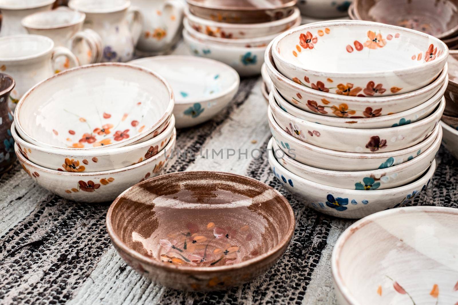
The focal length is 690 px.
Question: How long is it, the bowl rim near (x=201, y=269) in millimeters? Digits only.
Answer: 153

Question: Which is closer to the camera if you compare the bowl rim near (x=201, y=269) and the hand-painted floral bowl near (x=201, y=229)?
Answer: bowl rim

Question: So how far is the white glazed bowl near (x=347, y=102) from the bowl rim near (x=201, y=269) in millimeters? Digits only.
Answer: 193

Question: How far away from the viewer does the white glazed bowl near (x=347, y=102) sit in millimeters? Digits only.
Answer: 605

